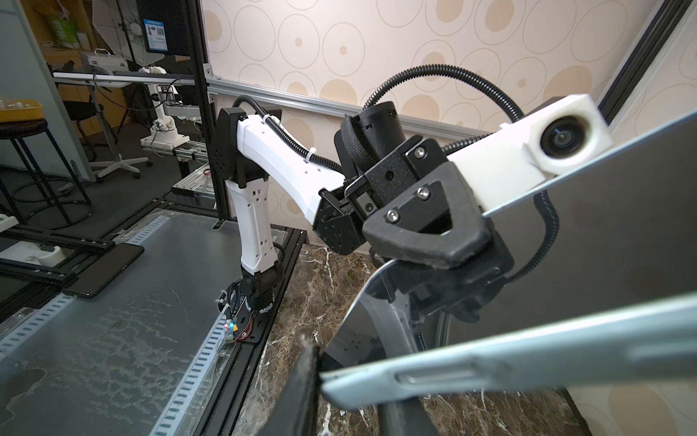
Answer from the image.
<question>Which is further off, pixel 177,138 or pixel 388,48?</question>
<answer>Pixel 177,138</answer>
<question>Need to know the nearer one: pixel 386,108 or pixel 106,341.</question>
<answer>Pixel 386,108</answer>
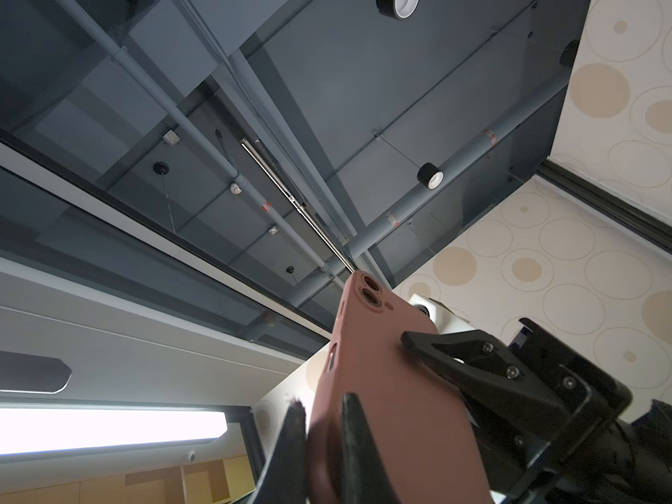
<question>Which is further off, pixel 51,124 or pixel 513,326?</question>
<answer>Pixel 51,124</answer>
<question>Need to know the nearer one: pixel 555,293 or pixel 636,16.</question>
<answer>Pixel 636,16</answer>
